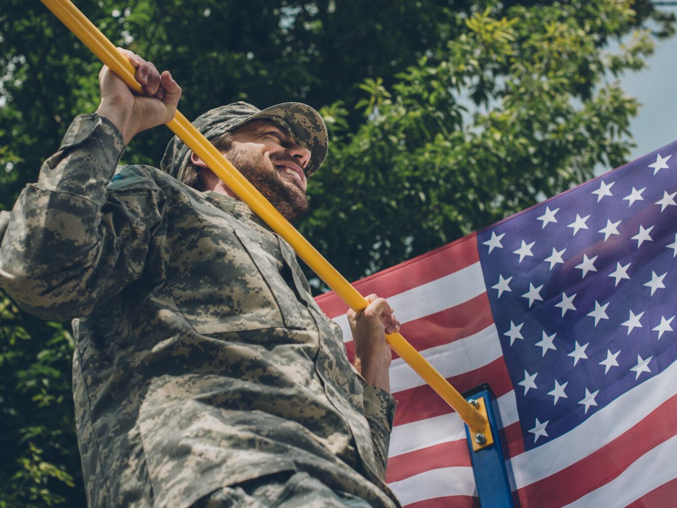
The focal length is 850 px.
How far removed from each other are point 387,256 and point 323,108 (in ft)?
4.25

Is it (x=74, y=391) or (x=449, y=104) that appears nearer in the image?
(x=74, y=391)

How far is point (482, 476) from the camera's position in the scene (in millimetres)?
3169

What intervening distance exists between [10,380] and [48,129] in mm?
2086

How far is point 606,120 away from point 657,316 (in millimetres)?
4936

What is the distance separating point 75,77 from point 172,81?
212 inches

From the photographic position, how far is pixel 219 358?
70.9 inches

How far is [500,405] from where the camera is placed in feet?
10.9

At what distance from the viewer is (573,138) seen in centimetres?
738

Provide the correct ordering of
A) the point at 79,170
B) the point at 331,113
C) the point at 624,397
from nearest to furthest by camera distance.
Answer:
1. the point at 79,170
2. the point at 624,397
3. the point at 331,113

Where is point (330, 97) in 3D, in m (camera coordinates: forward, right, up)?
(8.05, -0.08, 1.48)

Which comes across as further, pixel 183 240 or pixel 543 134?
pixel 543 134

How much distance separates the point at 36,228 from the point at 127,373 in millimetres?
386

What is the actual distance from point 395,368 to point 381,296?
37 centimetres

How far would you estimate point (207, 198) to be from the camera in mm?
2403

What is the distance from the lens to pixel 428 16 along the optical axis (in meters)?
8.22

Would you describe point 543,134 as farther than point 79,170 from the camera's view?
Yes

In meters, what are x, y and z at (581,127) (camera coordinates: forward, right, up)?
(7.58, 2.16, 1.13)

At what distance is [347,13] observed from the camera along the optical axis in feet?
26.3

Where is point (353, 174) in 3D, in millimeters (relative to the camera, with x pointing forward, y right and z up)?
(6453, 117, 605)

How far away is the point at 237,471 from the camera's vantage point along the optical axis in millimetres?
1563

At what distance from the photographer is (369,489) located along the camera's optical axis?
1.74 metres

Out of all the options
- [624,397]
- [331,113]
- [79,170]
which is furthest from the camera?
[331,113]
